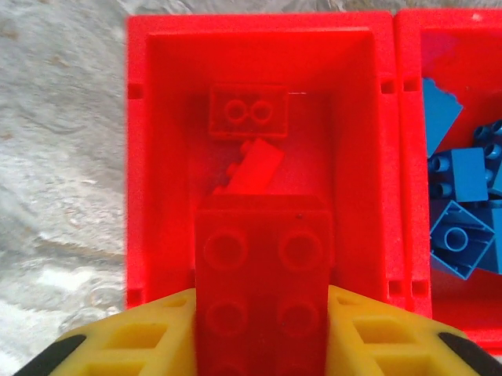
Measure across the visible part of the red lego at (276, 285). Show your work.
Actual size ≈ 3.0 cm
Edges: (197, 285), (327, 285)
Size in pixels = 327 - 197 = 130 px
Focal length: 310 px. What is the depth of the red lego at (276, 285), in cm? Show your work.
Depth = focal length × actual size / size in pixels = 310 × 3.0 / 130 = 7.2 cm
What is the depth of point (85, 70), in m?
0.21
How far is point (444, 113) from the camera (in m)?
0.18
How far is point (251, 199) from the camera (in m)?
0.08
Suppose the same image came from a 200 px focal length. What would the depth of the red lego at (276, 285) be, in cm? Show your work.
Depth = focal length × actual size / size in pixels = 200 × 3.0 / 130 = 4.6 cm
